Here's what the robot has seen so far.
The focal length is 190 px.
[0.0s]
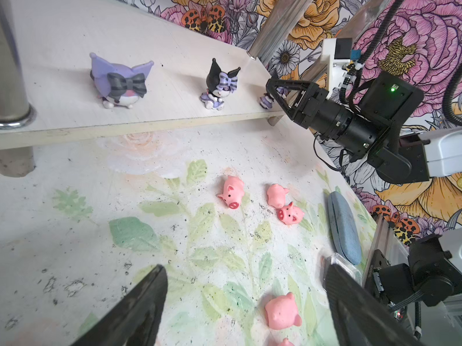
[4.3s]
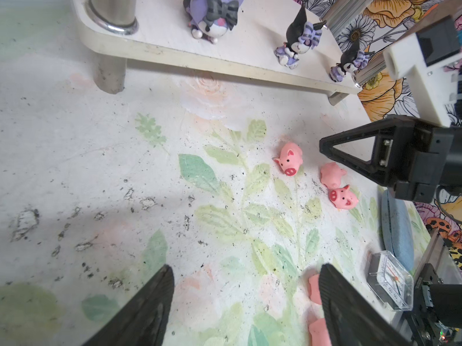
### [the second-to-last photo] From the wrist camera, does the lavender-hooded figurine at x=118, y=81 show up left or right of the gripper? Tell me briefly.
Left, that's it.

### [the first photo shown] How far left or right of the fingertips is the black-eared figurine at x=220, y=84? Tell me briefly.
Roughly 3.2 centimetres to the left for the black-eared figurine at x=220, y=84.

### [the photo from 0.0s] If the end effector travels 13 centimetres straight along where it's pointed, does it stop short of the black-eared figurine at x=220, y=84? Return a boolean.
true

